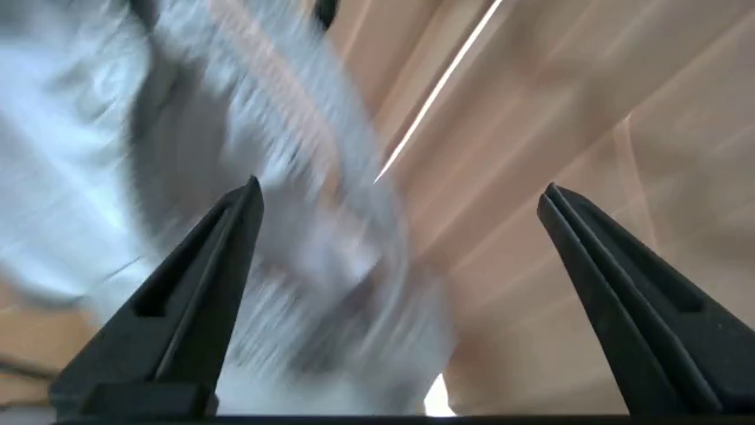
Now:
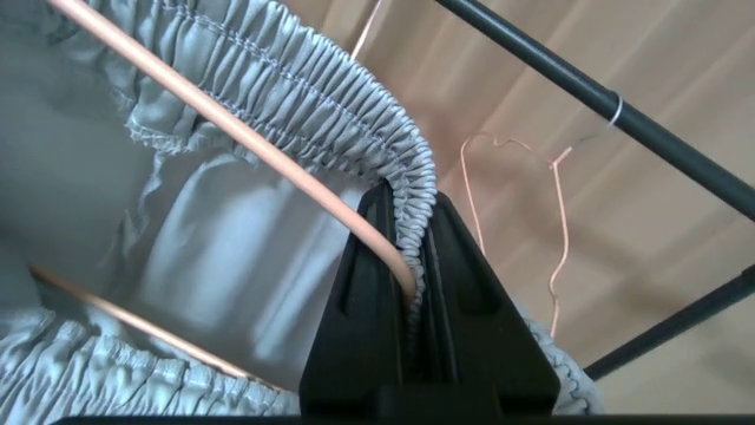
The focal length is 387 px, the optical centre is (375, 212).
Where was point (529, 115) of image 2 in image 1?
[726, 86]
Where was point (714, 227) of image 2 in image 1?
out of view
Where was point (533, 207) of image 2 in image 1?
[695, 202]
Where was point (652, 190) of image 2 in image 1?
out of view
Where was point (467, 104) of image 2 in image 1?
[639, 65]
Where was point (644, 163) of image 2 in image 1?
out of view
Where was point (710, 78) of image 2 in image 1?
out of view
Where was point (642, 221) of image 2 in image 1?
out of view
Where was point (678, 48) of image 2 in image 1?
out of view
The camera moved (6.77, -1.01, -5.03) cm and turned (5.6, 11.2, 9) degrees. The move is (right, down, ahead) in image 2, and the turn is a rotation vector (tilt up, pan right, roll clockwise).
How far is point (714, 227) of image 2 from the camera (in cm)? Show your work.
In image 1: out of view, so can't triangulate
Estimated depth ≈ 62.5 cm
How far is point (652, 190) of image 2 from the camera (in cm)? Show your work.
In image 1: out of view, so can't triangulate
Estimated depth ≈ 63.1 cm
